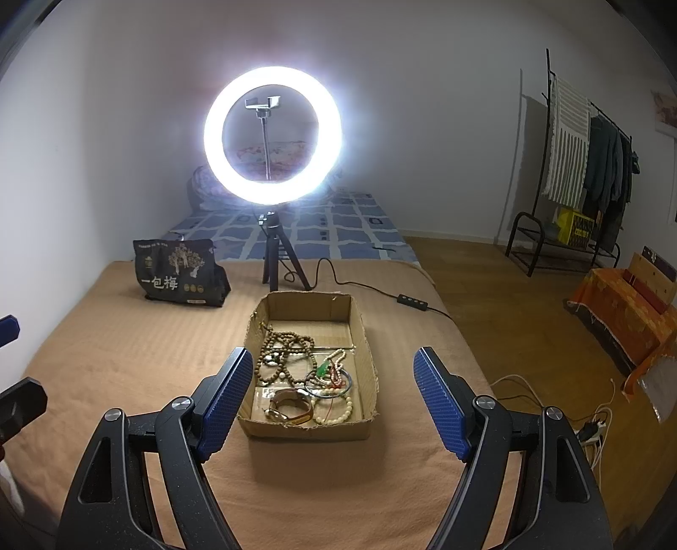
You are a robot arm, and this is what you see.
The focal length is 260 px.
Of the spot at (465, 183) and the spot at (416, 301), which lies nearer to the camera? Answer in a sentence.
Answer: Comparing how far the spot at (465, 183) and the spot at (416, 301) are from the camera, the nearer is the spot at (416, 301).
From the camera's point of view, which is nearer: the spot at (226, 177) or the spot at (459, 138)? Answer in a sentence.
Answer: The nearer to the camera, of the spot at (226, 177) and the spot at (459, 138), is the spot at (226, 177).
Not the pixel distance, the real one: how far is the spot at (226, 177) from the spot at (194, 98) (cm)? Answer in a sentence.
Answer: The distance separating the spot at (226, 177) and the spot at (194, 98) is roughly 104.1 centimetres.
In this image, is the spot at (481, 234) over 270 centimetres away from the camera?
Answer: No.
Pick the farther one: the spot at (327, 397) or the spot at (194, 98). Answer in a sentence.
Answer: Between the spot at (327, 397) and the spot at (194, 98), the more distant from the lens is the spot at (194, 98).
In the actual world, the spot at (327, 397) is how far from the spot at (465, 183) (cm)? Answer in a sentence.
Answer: The Euclidean distance from the spot at (327, 397) to the spot at (465, 183) measures 185.4 centimetres.
